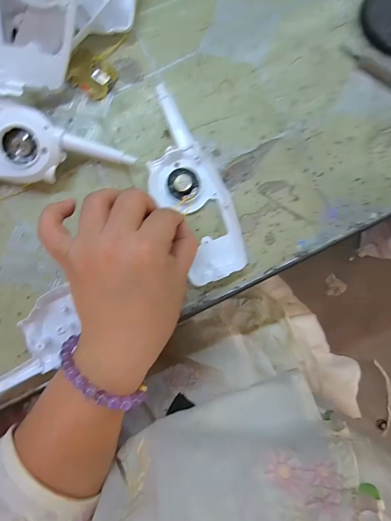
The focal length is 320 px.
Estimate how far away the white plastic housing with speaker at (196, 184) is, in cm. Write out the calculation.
Opposite edges: (156, 87), (241, 270)
True size ≈ 16.9 cm
Apparent size = √((241 − 156)² + (270 − 87)²) = 202 px
Depth = focal length × true size ÷ apparent size = 320 × 16.9 ÷ 202 = 26.8 cm
